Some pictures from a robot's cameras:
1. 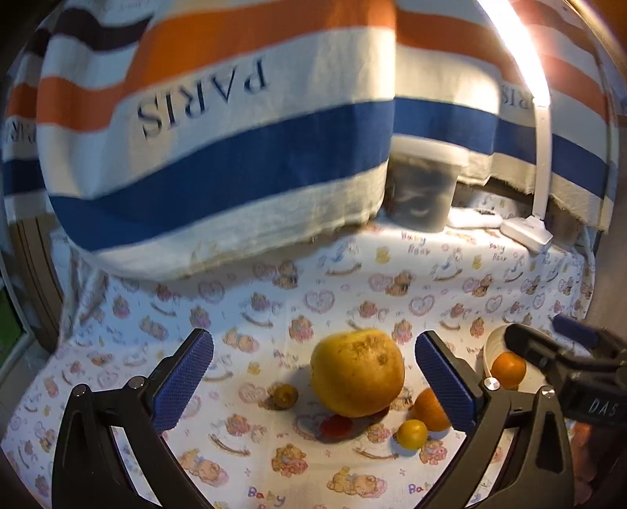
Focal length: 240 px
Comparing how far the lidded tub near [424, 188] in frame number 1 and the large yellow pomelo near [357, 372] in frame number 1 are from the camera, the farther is the lidded tub.
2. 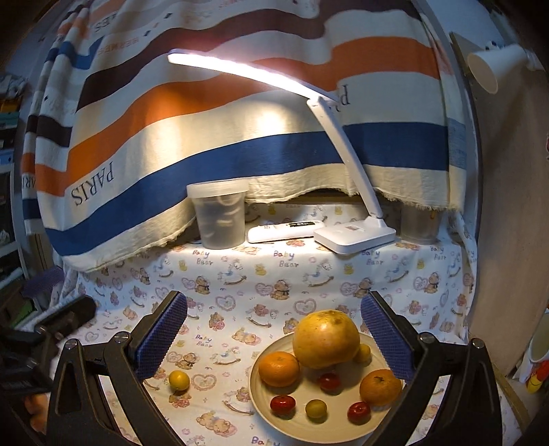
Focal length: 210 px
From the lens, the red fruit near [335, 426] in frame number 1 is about 173 millimeters away.
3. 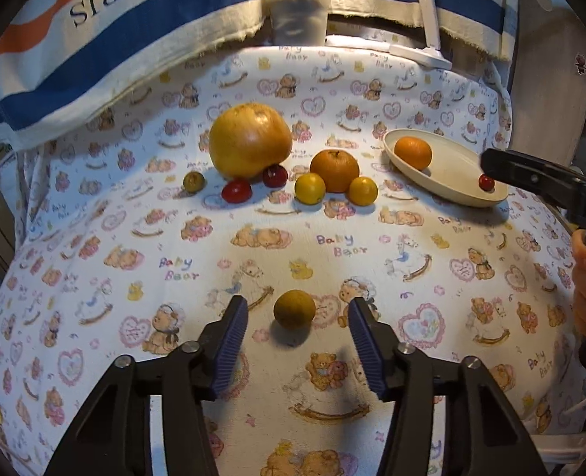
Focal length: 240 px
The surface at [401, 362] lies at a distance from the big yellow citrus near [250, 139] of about 196 millimeters.
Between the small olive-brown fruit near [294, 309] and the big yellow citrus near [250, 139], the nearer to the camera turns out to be the small olive-brown fruit.
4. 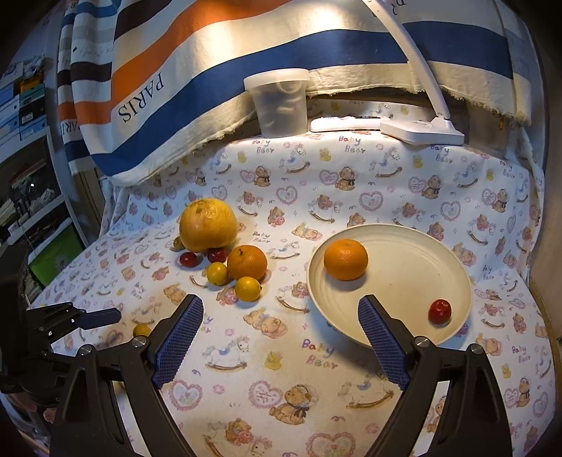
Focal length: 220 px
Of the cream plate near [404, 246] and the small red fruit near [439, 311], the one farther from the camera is the cream plate.
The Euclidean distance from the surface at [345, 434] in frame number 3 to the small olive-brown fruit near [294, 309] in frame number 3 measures 78 millimeters.
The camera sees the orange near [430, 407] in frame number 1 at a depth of 168 millimeters.
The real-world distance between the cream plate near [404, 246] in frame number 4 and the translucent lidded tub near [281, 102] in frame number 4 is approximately 268 millimeters.
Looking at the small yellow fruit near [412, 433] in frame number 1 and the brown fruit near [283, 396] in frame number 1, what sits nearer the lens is the small yellow fruit.
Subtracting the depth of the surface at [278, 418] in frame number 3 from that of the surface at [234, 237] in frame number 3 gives 95 millimeters.
